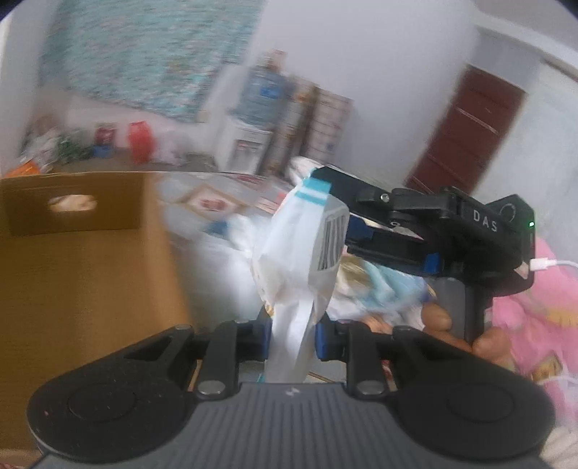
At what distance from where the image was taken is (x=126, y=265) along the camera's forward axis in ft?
1.112

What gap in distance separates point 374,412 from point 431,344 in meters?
0.043

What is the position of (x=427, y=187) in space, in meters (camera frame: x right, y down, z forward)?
(1.479, -0.642, 2.624)

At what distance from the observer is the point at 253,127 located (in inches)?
63.59

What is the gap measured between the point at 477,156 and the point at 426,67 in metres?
1.007

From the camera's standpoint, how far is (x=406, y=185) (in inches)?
111.01

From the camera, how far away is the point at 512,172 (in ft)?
5.974

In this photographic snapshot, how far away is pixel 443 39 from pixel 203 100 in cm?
234.7

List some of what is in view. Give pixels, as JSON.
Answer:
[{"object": "white plastic packet", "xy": [302, 253]}]

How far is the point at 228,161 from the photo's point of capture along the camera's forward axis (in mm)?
1711

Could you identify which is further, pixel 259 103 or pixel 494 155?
pixel 494 155

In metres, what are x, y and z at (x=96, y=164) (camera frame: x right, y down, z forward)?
(-1.191, -0.498, 1.268)

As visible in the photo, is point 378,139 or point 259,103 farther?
point 378,139

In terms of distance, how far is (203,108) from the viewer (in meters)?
1.571

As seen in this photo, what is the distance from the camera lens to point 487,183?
2.064 metres

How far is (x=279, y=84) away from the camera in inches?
58.39

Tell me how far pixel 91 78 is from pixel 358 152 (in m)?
2.207

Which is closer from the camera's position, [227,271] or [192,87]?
[227,271]
